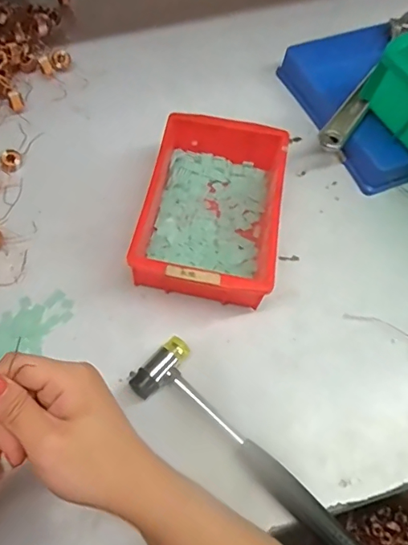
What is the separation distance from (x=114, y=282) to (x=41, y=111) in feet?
0.849

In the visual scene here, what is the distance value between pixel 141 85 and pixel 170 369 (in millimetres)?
403

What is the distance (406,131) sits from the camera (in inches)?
19.93

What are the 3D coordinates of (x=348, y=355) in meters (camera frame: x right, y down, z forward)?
(0.133, 0.077, 0.454)

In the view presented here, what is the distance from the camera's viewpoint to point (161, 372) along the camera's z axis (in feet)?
1.337

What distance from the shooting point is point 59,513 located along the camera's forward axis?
1.192ft

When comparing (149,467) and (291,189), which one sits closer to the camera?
(149,467)

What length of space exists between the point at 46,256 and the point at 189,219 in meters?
0.158

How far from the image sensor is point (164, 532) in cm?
27.3

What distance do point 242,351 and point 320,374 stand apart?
2.87 inches

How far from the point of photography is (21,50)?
22.04 inches

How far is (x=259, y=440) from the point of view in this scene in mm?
398

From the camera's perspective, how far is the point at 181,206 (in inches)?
19.85

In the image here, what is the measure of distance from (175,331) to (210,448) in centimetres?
10.6

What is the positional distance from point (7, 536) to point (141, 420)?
0.134 metres

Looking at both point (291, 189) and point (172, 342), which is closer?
point (172, 342)

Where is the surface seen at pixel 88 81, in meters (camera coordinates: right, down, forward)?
(-0.159, -0.261, 0.592)

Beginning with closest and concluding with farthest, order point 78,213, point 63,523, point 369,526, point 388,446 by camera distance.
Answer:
point 63,523 → point 388,446 → point 78,213 → point 369,526

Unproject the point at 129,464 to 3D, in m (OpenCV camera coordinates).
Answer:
(-0.044, 0.109, 0.263)

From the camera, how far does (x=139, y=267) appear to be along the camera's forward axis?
41.6cm

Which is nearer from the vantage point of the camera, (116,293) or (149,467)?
(149,467)

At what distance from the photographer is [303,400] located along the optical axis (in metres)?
0.425

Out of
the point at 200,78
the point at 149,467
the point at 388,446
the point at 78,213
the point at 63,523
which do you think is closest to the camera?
the point at 149,467
